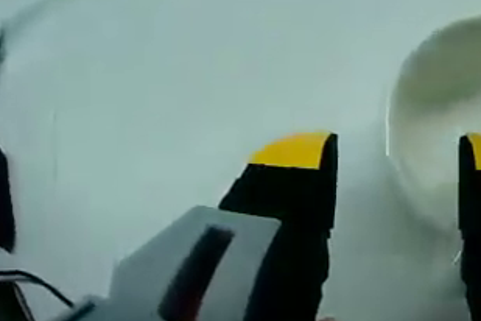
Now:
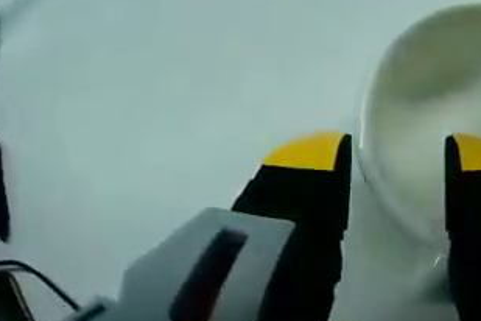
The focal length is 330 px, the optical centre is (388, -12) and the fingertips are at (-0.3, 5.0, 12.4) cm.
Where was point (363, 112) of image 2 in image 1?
[387, 119]
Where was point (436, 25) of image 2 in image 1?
[449, 36]
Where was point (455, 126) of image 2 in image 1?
[471, 129]
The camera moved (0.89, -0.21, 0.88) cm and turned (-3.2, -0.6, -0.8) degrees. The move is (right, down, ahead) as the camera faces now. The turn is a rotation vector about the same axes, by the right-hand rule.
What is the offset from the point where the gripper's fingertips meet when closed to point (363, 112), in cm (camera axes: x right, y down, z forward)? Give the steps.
In image 1: (387, 119)
Lens distortion: small
Corrected for the turn = (387, 119) rotated by (3.2, 0.6, 0.8) degrees = (389, 98)
Shift in x = 389 - 363 = 26 px
Pixels from centre = 389 - 388 = 1 px
Depth = (focal length * move right - pixels from centre * move ahead) / shift = (330 * 0.89 - 1 * 0.88) / 26 = (293.7 - 0.88) / 26 = 292.82 / 26 = 11.3 cm
Right of the camera: about -0.9 cm
Down from the camera: about 4.5 cm
Offset = (right, down, depth) - fingertips = (-0.9, 4.5, 11.3) - (-0.3, 5.0, 12.4) = (-0.6, -0.5, -1.1) cm
Between the fingers? yes
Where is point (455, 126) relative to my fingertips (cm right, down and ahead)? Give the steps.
In image 1: (471, 129)
Lens distortion: too large to triangulate
Depth: about 13.6 cm
Right of the camera: about 3.0 cm
Down from the camera: about 6.2 cm
Offset = (right, down, depth) - fingertips = (3.0, 6.2, 13.6) - (-0.3, 5.0, 12.4) = (3.3, 1.2, 1.2) cm
Between the fingers? maybe
